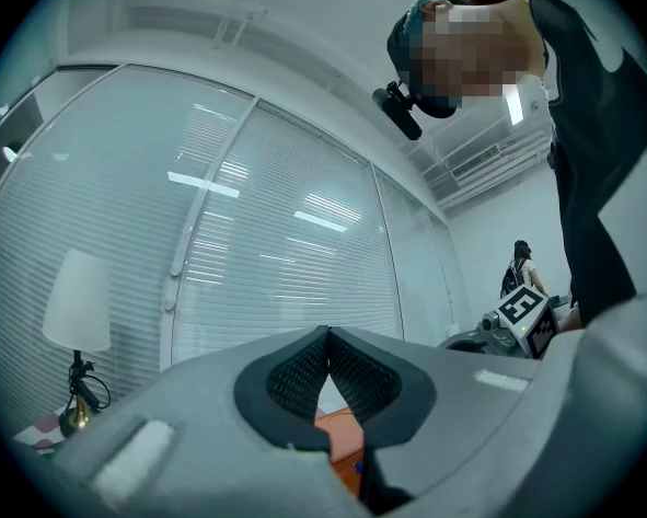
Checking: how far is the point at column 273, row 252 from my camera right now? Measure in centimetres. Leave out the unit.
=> 60.5
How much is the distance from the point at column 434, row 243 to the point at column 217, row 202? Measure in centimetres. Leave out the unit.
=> 210.2
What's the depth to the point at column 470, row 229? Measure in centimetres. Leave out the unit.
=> 230.0
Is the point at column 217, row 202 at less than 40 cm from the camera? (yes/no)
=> No.
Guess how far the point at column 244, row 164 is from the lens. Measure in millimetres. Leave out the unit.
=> 630
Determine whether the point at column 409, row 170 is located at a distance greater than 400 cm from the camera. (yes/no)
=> No.
